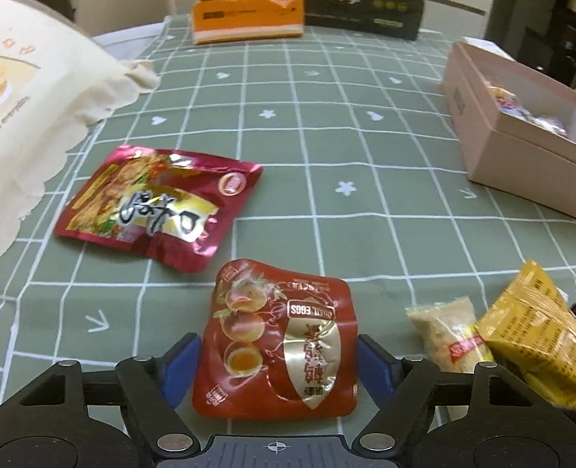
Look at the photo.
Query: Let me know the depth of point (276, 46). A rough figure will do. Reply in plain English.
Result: Point (276, 46) sits about 42 cm away.
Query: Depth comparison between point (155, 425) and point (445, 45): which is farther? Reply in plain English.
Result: Point (445, 45) is more distant.
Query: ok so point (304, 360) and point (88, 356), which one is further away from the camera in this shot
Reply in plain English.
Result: Point (88, 356) is further.
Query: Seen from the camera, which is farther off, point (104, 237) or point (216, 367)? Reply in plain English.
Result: That would be point (104, 237).
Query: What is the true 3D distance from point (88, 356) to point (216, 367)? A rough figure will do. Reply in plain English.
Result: Around 8 cm.
